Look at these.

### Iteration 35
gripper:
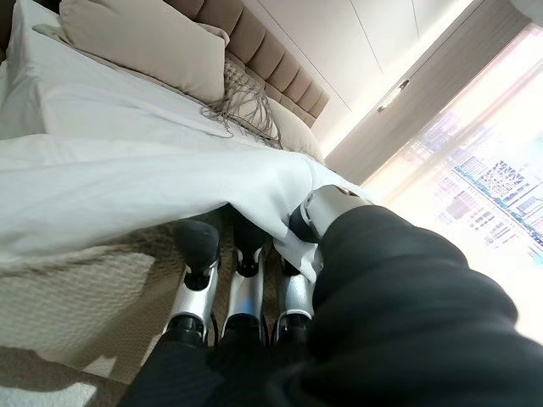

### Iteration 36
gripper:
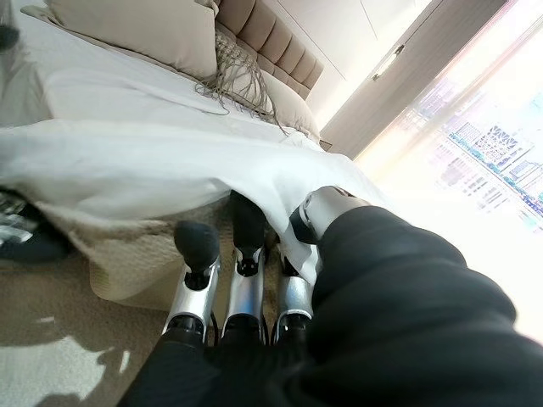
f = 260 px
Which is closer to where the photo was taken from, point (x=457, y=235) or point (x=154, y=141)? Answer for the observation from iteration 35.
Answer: Point (x=154, y=141) is closer to the camera.
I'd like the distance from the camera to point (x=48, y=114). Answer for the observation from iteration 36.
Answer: Close to 0.50m.
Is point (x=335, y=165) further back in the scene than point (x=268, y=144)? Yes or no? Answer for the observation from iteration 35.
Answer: Yes
